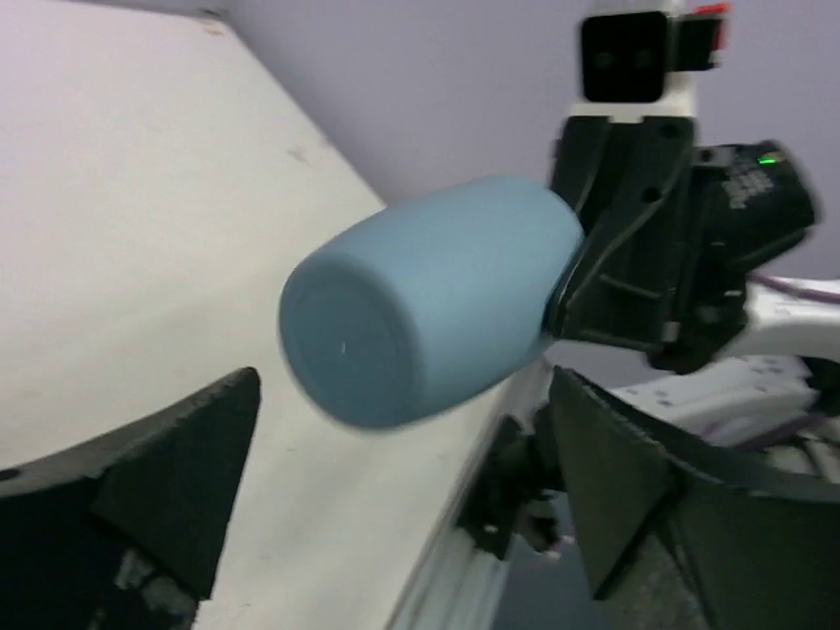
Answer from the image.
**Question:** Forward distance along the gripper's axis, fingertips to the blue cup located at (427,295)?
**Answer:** Approx. 0.010 m.

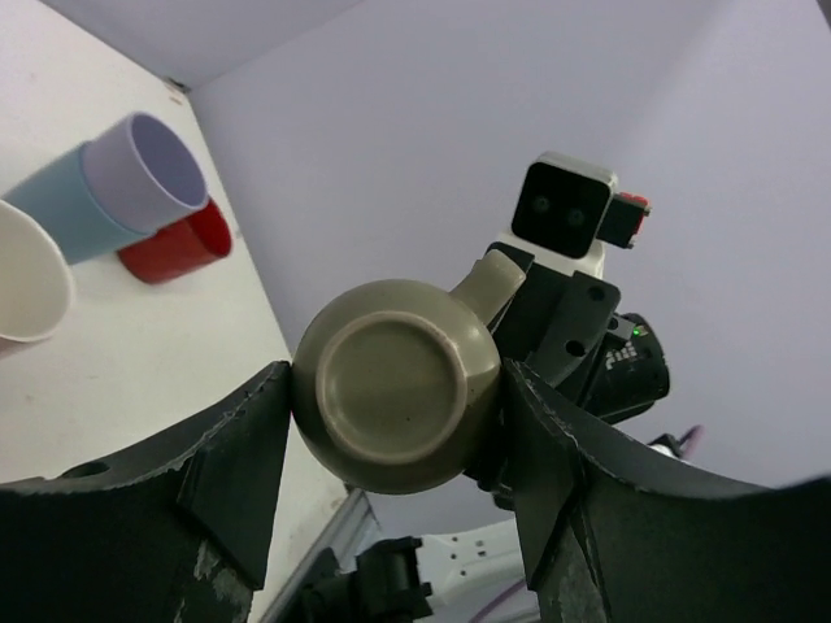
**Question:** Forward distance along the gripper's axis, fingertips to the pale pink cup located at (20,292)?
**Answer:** Approx. 0.119 m.

